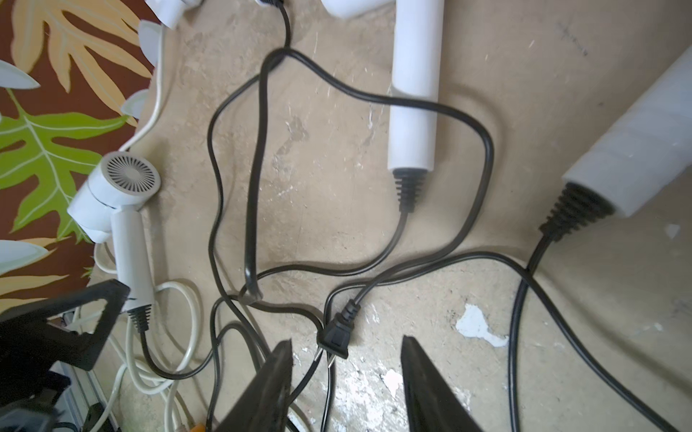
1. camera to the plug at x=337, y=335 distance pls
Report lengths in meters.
I'd say 0.196 m.
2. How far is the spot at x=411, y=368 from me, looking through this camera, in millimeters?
Approximately 79 mm.
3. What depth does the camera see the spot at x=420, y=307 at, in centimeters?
That's 18.1 cm.
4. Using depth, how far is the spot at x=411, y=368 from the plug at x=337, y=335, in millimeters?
Just about 128 mm.
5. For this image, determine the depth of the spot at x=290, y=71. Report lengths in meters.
The depth is 0.266 m.
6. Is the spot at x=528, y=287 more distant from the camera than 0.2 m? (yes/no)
no
